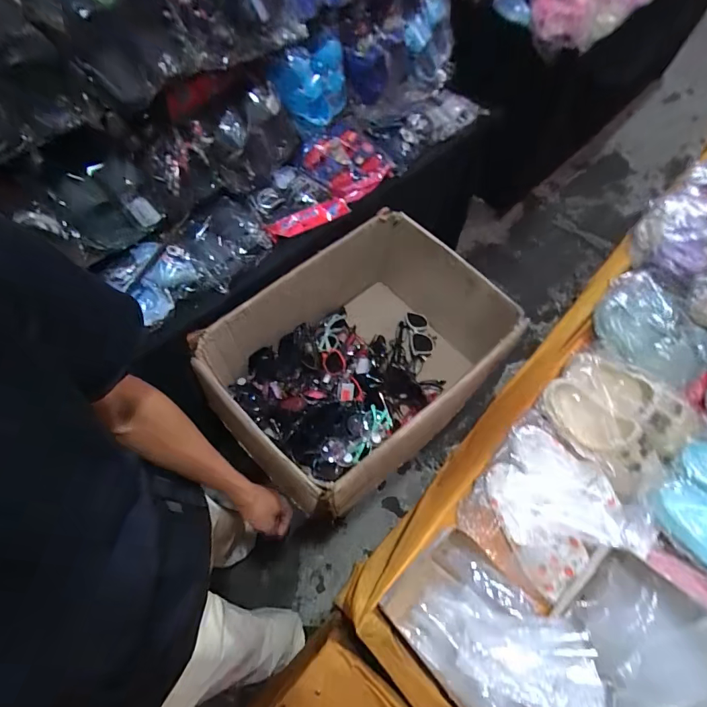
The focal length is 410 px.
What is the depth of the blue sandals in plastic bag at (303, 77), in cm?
87.1
